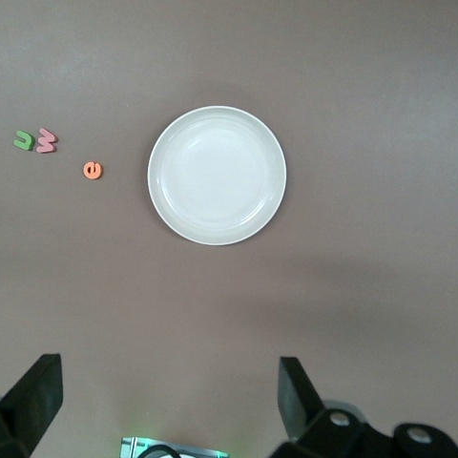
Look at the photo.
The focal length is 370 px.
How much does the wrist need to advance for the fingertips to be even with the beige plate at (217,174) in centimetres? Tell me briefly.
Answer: 39.6 cm along the approach axis.
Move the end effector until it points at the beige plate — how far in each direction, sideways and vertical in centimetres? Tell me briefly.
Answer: About 4.3 cm to the right and 9.8 cm up.
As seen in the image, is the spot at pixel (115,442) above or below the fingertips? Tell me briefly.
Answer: The spot at pixel (115,442) appears below the fingertips in the image.
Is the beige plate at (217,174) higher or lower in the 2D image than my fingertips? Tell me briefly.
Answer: The beige plate at (217,174) is higher in the 2D image.
